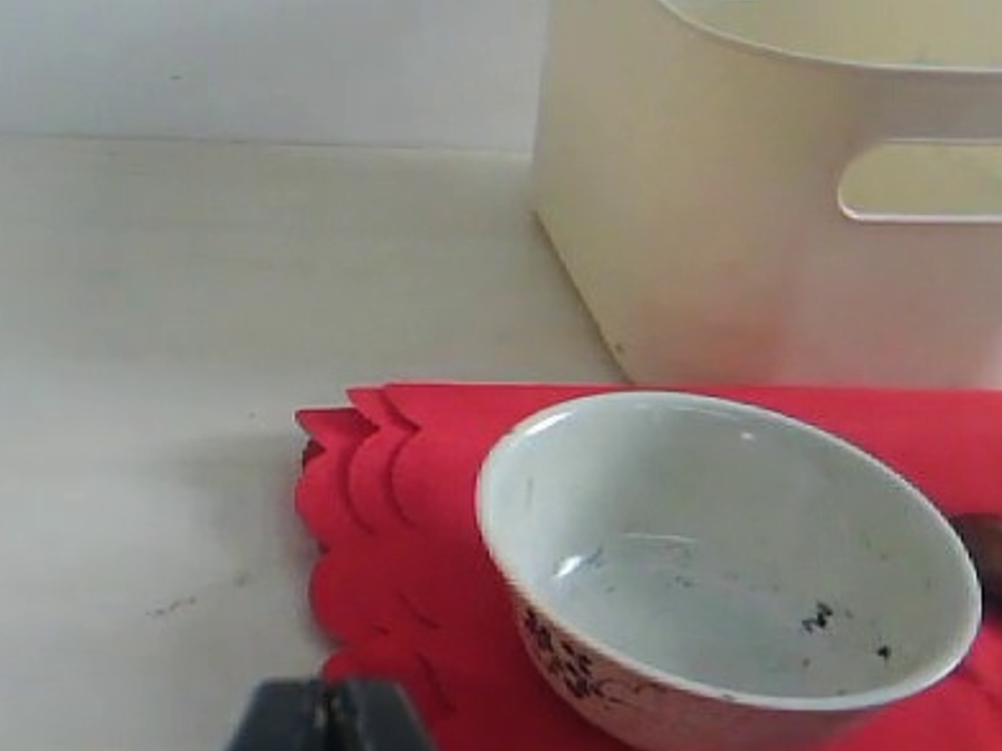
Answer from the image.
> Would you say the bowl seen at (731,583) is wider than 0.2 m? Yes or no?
No.
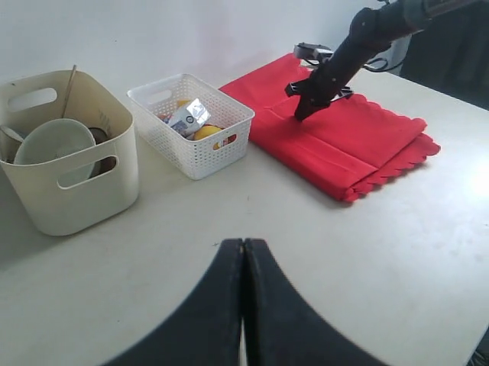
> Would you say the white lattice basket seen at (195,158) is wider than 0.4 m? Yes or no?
No.
